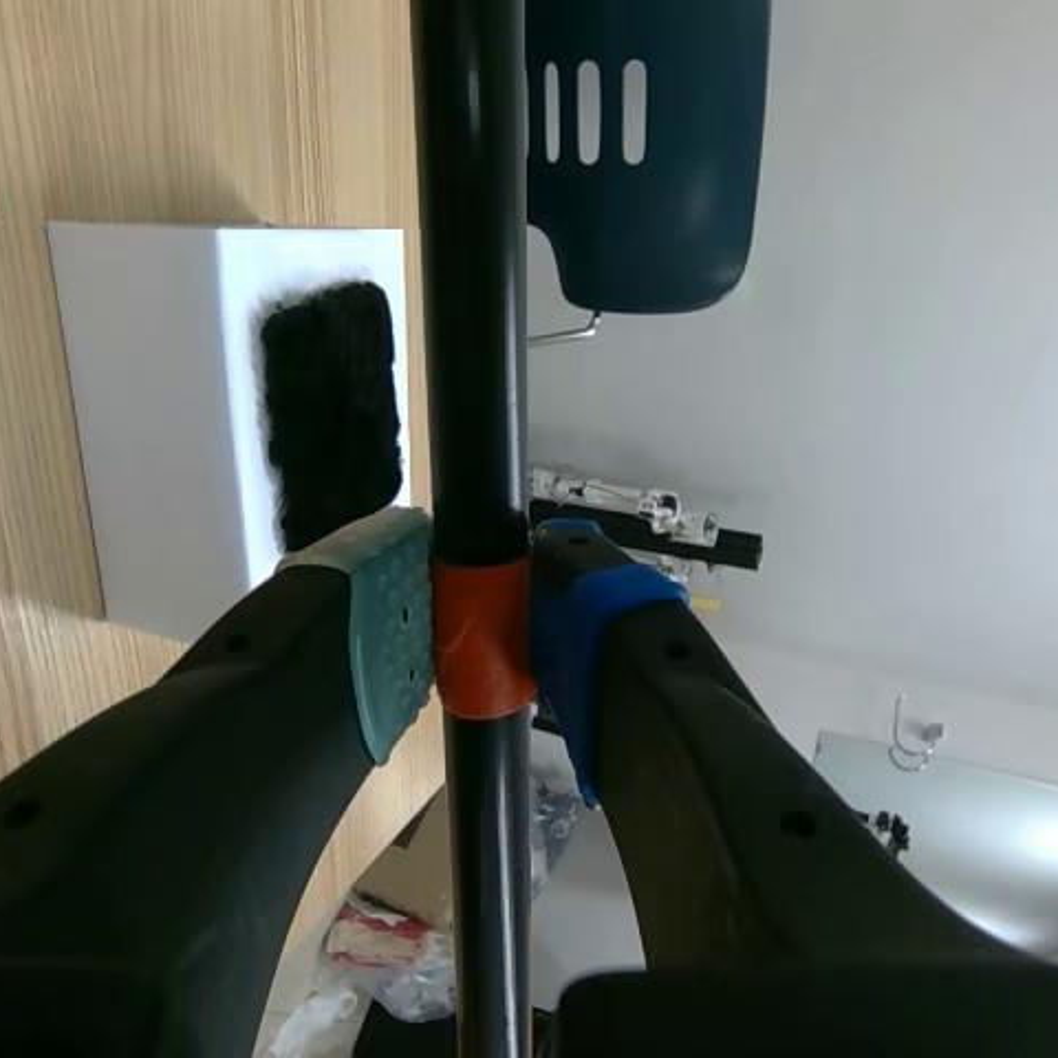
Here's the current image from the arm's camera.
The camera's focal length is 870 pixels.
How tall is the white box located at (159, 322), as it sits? 79 mm
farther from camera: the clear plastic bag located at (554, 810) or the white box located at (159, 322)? the clear plastic bag
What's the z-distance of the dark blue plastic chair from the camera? 999 mm
